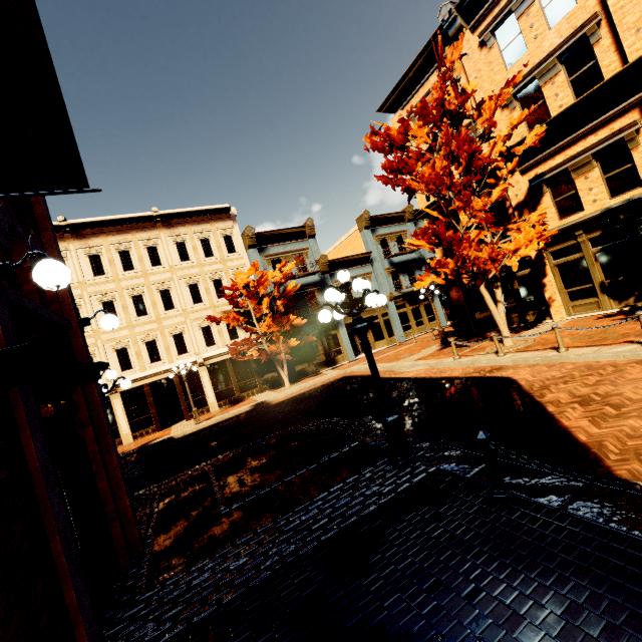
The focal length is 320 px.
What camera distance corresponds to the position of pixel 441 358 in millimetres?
14484

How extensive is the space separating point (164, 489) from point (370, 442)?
18.9 ft

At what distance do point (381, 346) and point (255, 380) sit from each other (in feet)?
35.5

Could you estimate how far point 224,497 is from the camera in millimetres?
6840

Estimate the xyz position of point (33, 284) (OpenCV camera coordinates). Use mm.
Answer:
(-4172, -532, 4660)

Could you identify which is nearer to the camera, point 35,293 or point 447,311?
point 35,293

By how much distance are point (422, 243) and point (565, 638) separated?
486 inches

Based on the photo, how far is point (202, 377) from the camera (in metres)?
20.8

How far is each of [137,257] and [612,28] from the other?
79.9 ft

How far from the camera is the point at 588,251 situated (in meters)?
13.0

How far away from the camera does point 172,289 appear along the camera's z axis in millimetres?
21125

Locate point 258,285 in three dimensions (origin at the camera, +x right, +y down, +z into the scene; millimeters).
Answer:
(-3946, -2241, 20203)

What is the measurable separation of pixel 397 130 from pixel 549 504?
1355 centimetres

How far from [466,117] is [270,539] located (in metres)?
15.2

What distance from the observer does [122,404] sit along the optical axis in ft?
62.0

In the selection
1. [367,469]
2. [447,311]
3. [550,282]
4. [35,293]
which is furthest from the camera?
[447,311]

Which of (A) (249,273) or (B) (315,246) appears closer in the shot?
(A) (249,273)

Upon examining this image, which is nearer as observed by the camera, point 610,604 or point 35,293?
point 610,604

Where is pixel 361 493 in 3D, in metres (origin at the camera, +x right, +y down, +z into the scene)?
(0.67, 2.82, 5.27)

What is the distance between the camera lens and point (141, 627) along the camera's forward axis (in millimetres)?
3826

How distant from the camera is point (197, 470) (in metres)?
9.27

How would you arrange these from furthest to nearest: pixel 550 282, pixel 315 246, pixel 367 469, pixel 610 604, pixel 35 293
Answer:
pixel 315 246 → pixel 550 282 → pixel 367 469 → pixel 35 293 → pixel 610 604

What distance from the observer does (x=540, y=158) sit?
13.8 meters
